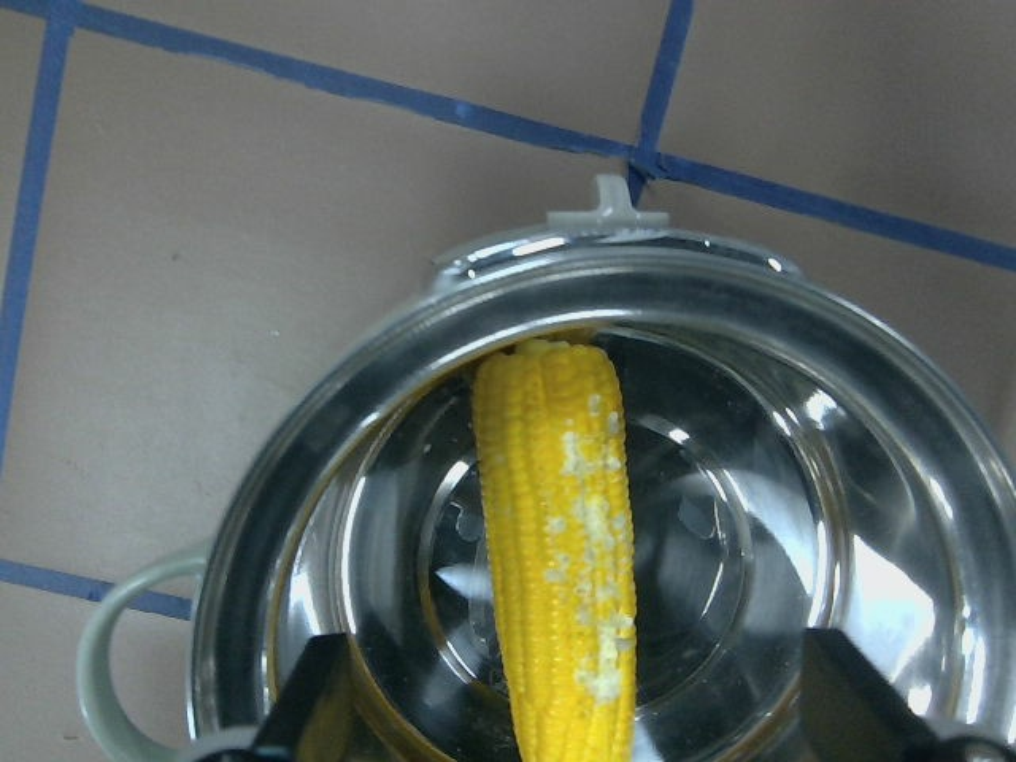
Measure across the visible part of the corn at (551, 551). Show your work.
Actual size ≈ 4.9 cm
Edges: (489, 557), (633, 545)
Apparent size = √((633 − 489)² + (557 − 545)²) = 144 px
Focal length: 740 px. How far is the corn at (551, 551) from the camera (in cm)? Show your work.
Depth = focal length × actual size ÷ apparent size = 740 × 4.9 ÷ 144 = 25.2 cm
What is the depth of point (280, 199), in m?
0.311
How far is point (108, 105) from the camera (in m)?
0.303
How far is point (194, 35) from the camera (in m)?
0.301
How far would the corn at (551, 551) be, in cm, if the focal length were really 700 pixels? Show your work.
Depth = focal length × actual size ÷ apparent size = 700 × 4.9 ÷ 144 = 23.8 cm
